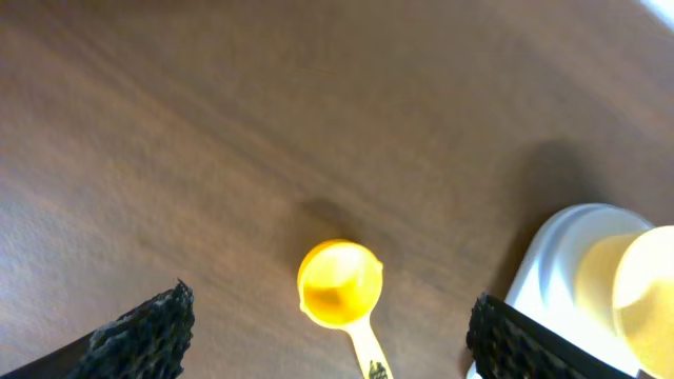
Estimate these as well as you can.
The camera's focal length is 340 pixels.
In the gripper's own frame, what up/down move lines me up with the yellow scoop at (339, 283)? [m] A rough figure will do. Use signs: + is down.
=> 0.12
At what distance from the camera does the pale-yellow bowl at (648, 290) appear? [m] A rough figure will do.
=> 0.31
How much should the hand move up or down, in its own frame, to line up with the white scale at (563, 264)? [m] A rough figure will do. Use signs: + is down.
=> 0.12
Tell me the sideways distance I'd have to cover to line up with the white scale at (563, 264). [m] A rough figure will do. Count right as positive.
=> 0.20
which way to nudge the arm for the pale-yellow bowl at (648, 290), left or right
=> right
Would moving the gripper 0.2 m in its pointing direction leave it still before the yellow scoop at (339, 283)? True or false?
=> false
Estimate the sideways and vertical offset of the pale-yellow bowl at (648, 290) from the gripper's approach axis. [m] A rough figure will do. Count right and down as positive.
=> 0.29, 0.15
